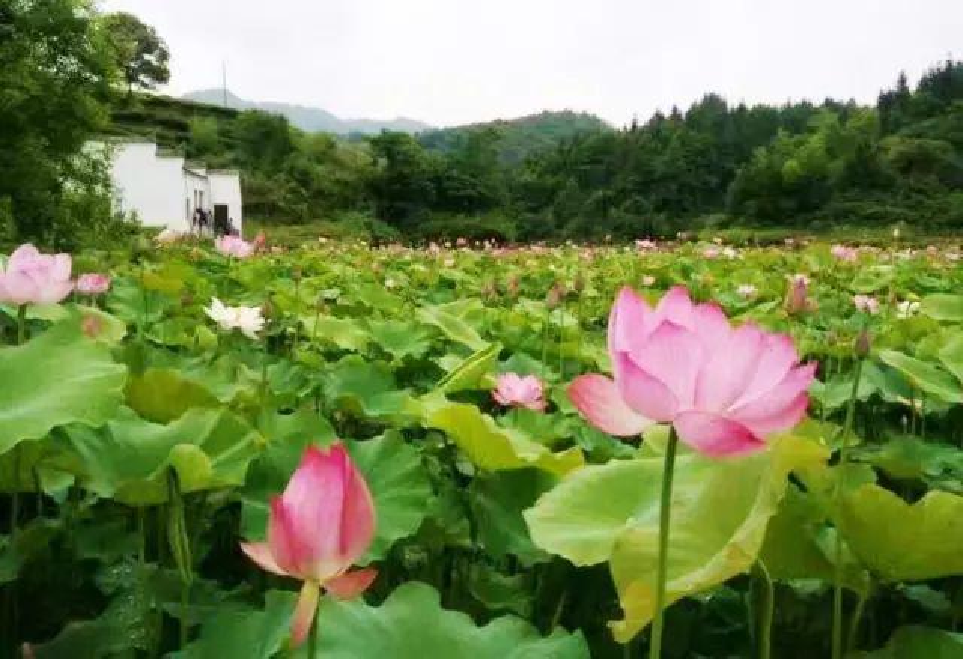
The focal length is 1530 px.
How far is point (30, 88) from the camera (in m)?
2.024
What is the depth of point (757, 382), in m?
1.399
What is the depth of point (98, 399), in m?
1.421
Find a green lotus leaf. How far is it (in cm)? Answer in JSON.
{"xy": [694, 530], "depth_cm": 140.5}
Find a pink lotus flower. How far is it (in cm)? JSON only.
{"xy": [695, 375], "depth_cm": 139.8}
